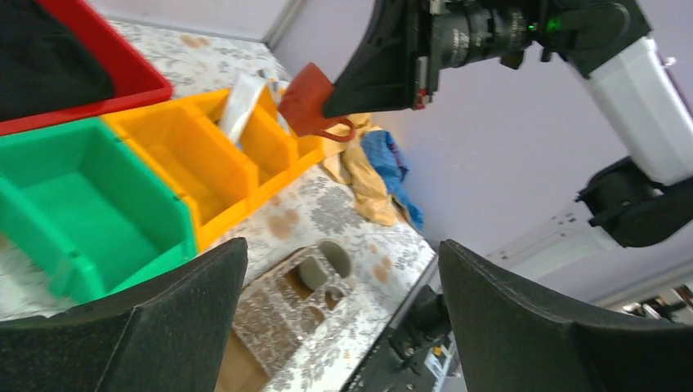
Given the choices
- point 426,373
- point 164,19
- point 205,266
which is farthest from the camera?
point 164,19

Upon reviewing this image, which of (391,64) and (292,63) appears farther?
(292,63)

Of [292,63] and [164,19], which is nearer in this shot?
[164,19]

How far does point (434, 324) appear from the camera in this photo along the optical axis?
59.5 centimetres

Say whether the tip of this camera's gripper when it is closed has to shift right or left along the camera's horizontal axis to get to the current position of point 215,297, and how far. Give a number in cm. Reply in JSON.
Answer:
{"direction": "left", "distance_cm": 4.1}

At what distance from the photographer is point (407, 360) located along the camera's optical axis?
1.840 ft

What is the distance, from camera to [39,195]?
363 millimetres

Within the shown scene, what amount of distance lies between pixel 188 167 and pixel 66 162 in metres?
0.149

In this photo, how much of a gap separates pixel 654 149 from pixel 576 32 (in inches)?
6.75

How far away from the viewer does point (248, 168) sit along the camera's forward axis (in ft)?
1.574

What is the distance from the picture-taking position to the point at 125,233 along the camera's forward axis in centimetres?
39.7

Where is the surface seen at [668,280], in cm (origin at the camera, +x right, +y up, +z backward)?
(65.5, -16.5, -71.2)

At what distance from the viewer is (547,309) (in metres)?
0.076

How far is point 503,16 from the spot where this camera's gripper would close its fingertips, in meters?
0.272

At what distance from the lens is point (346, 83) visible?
0.312 m

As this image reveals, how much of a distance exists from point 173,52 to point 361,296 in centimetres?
56.9

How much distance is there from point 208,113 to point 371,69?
1.108 ft

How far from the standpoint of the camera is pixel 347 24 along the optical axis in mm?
880

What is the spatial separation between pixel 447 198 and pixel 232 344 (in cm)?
65.2

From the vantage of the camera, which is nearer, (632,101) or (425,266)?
(632,101)

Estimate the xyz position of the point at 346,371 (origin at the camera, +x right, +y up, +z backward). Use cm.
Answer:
(-0.2, -23.9, -48.5)

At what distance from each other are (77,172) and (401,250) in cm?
57.7

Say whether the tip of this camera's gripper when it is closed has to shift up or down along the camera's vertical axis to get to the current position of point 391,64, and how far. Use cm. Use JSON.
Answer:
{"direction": "up", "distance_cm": 13.7}

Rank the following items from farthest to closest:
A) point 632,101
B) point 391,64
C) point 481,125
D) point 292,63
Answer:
1. point 292,63
2. point 481,125
3. point 632,101
4. point 391,64

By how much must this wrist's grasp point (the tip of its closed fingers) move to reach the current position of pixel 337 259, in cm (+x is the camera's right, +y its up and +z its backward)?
(-1.3, -6.8, -36.2)

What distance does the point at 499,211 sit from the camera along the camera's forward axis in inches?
32.99

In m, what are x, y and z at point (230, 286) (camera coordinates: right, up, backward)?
(-0.043, -0.032, -0.129)
